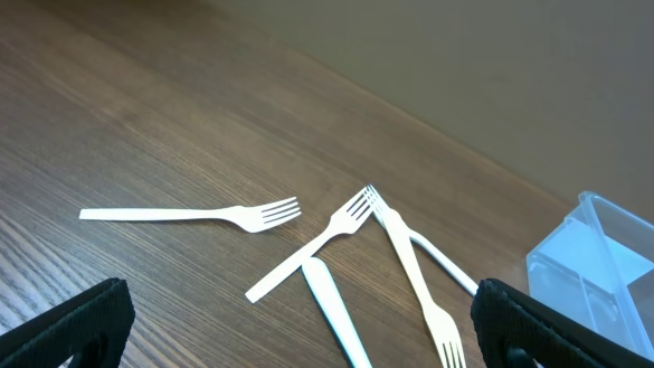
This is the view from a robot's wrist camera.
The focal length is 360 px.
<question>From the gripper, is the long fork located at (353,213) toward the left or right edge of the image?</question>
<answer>right</answer>
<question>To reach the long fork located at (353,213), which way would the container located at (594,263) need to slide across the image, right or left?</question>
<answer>left</answer>
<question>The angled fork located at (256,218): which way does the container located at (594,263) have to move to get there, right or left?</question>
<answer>left</answer>
